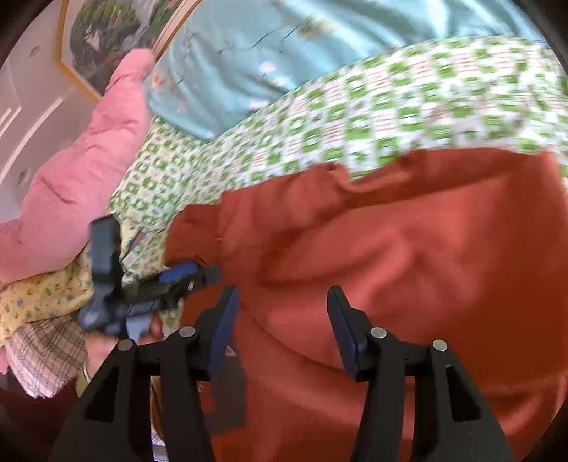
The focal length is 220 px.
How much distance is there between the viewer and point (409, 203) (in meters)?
0.189

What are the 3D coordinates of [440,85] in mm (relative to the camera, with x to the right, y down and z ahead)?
(232, -219, 200)

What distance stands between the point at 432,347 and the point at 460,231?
0.414ft

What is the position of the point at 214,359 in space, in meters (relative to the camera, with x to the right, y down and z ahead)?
(-0.025, 0.046, 0.068)

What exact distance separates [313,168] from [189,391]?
0.996ft

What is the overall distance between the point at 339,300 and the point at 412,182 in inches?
7.09

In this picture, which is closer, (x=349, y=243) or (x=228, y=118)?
(x=349, y=243)

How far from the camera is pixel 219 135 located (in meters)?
0.584

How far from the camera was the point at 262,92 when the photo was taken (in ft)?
1.356

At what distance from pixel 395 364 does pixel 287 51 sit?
463mm

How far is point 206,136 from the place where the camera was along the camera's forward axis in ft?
1.959

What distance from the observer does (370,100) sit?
0.277 meters

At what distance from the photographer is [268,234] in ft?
1.031

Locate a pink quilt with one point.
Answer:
(82, 170)

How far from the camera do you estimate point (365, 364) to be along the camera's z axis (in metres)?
0.064

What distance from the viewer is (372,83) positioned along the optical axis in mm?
273

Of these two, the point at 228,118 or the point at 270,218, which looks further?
the point at 228,118

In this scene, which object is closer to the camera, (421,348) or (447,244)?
(421,348)
